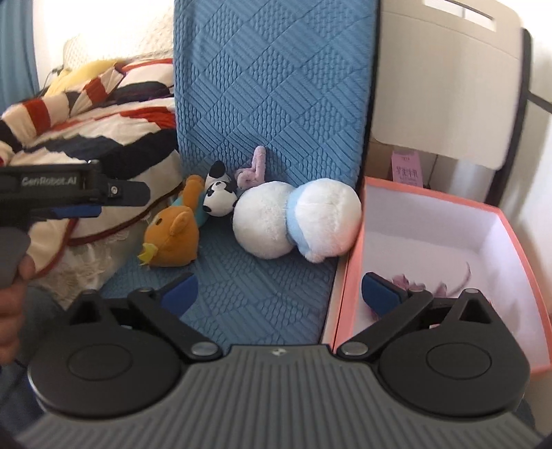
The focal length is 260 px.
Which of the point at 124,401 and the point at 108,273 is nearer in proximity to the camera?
the point at 124,401

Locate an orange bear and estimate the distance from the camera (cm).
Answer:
[172, 238], 36.1 cm

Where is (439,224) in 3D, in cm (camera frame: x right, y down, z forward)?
(29.8, 0.0, 41.8)

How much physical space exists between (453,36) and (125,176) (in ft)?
2.06

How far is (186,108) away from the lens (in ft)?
1.38

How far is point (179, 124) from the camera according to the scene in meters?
0.44

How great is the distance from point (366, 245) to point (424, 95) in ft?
0.94

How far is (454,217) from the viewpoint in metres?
0.40

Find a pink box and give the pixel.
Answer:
[348,283]

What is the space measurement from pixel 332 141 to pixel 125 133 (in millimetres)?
414

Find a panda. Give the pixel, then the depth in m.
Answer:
[217, 197], 0.415 m

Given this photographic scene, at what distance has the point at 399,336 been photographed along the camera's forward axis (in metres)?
0.07

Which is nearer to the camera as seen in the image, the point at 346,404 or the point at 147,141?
the point at 346,404

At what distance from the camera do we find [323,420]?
38 mm

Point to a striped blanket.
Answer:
(86, 114)

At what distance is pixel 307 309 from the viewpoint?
343mm

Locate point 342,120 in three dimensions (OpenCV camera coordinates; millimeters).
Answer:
(94, -158, 360)

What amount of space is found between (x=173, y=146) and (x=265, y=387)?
0.53 m

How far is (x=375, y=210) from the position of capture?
44.9cm

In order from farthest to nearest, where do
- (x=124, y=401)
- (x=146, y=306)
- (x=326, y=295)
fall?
(x=326, y=295) → (x=146, y=306) → (x=124, y=401)

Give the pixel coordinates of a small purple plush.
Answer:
(253, 169)

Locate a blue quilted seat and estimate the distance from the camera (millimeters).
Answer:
(262, 286), 375 millimeters

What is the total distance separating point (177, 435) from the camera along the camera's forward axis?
0.105 feet
